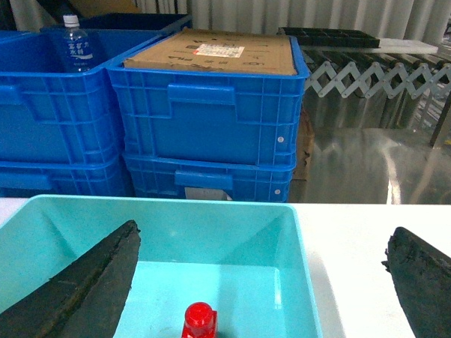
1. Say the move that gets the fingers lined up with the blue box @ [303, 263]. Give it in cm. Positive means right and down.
5.2, 15.0
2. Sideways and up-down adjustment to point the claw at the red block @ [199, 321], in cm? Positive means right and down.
-4.4, 19.1
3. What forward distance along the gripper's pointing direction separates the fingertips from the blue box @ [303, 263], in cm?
12.1
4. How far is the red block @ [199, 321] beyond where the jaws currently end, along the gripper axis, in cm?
8.7
